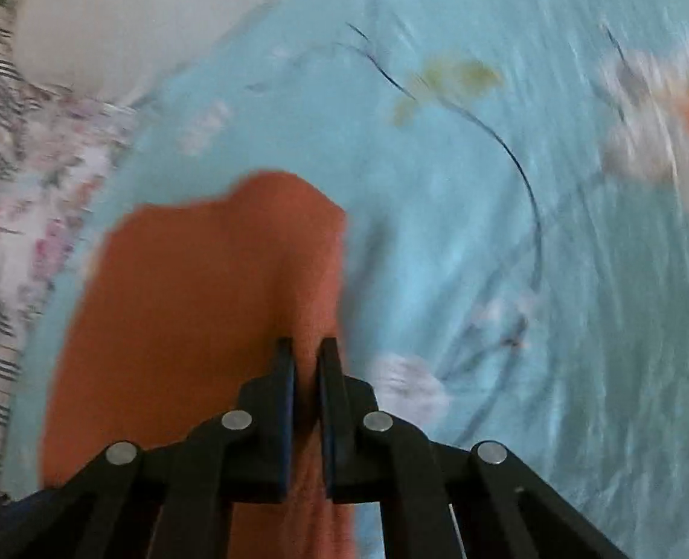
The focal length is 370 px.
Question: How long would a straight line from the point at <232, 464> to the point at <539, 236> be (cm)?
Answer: 13.2 centimeters.

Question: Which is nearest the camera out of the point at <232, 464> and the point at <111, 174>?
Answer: The point at <232, 464>.

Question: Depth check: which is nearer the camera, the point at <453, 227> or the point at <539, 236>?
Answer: The point at <539, 236>.

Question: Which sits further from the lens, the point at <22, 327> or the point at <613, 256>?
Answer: The point at <22, 327>.

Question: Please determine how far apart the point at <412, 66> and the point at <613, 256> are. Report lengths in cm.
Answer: 16.1 centimeters.

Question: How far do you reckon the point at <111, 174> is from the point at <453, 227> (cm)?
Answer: 51.9 centimeters.

